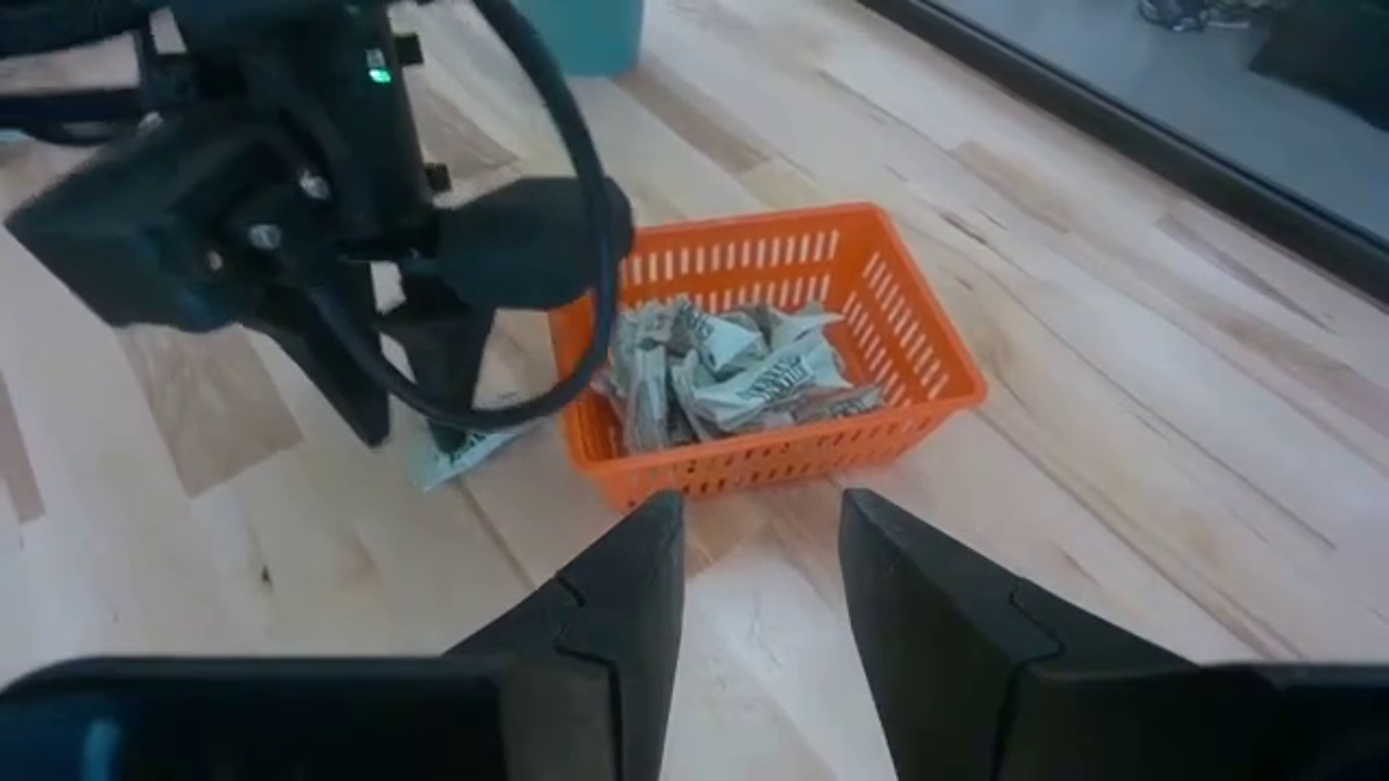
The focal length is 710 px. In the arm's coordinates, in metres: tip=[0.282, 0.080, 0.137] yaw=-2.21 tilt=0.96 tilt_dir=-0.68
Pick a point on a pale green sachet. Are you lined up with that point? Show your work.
Pale green sachet: pixel (465, 452)
Where the gripper would land if it went straight down: (697, 715)
Offset right in the image ≈ -0.096 m
Offset up in the image ≈ 0.097 m
Image right, in the arm's axes = (cos(yaw), sin(yaw)) = (cos(-2.21), sin(-2.21)) = (-0.597, -0.803)
Image up, in the arm's axes = (-sin(yaw), cos(yaw)) = (0.803, -0.597)
Move = offset right * image right + offset up * image up = -0.096 * (-0.597, -0.803) + 0.097 * (0.803, -0.597) = (0.135, 0.019) m
Target = tip + move = (0.282, 0.080) + (0.135, 0.019) = (0.417, 0.099) m
Length of the move = sqrt(0.135^2 + 0.019^2) = 0.136 m
Lined up (within 0.02 m)? 0.136 >= 0.02, so no
